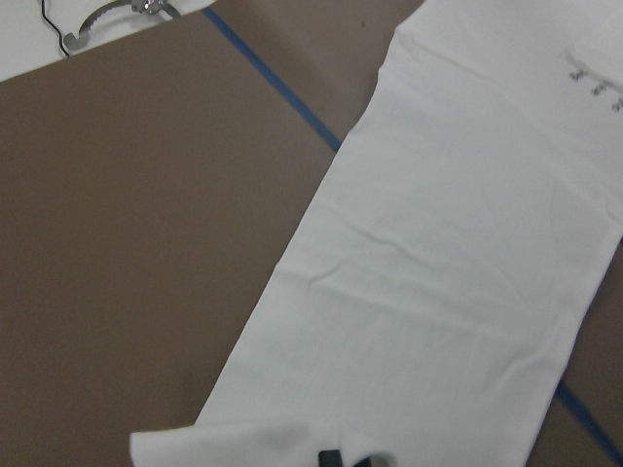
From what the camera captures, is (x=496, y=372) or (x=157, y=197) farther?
(x=157, y=197)

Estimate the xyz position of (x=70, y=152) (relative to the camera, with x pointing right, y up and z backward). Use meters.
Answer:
(-0.195, 0.068, -0.365)

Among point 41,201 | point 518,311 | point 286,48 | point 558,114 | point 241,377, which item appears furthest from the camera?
point 286,48

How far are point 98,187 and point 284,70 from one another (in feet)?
0.65

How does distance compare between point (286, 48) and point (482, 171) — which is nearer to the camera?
point (482, 171)

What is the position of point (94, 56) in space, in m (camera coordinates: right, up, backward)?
(-0.207, 0.171, -0.430)

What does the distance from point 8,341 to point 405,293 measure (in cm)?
25.4

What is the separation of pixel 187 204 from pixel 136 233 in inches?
1.63

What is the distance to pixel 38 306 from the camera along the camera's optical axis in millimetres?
293

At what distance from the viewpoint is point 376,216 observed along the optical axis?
33.7 centimetres

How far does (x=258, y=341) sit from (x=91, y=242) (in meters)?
0.14

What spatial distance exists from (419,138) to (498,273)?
0.438 feet

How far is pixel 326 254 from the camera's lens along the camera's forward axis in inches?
12.54

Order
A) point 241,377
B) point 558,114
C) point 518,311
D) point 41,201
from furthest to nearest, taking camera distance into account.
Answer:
1. point 558,114
2. point 41,201
3. point 518,311
4. point 241,377

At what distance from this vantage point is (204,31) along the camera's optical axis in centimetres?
45.4

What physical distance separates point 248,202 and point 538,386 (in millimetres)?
228

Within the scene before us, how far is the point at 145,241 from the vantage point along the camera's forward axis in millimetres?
321

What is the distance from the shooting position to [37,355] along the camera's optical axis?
276 mm

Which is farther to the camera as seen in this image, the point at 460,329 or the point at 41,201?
the point at 41,201

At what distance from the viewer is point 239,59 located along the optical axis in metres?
0.43

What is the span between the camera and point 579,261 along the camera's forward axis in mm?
320

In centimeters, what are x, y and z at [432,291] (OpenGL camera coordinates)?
(8.1, -3.7, -30.5)

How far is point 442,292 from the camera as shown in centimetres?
30.5
